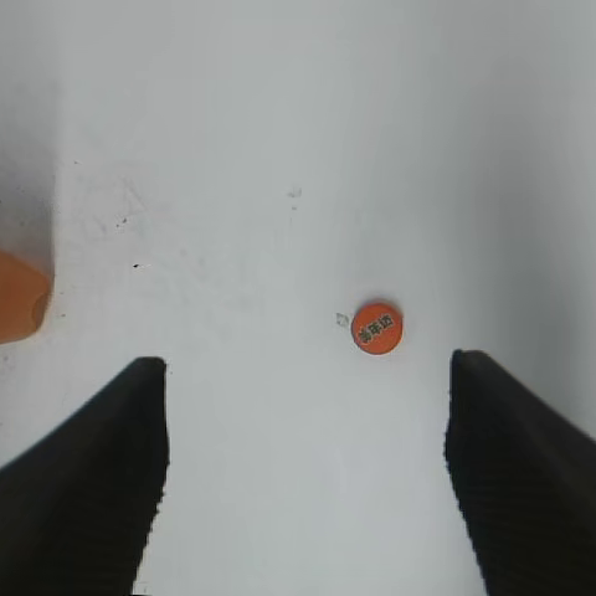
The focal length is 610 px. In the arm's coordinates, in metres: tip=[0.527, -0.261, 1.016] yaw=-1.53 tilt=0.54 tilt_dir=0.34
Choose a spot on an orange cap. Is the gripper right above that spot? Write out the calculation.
Orange cap: pixel (376, 328)
Going straight down, the gripper lands at: (371, 355)
Gap right in the picture ~ 0.003 m
Gap up in the picture ~ 0.015 m
Picture right, in the arm's axes = (cos(yaw), sin(yaw)) = (cos(-1.53), sin(-1.53)) = (0.041, -0.999)
Picture up, in the arm's axes = (-sin(yaw), cos(yaw)) = (0.999, 0.041)
Move = gap right * picture right + gap up * picture up = 0.003 * (0.041, -0.999) + 0.015 * (0.999, 0.041) = (0.015, -0.002) m
New position = tip + move = (0.527, -0.261) + (0.015, -0.002) = (0.542, -0.263) m
Distance to move = sqrt(0.015**2 + (-0.002)**2) = 0.015 m
Lined up (within 0.02 m)? 0.015 < 0.02, so yes
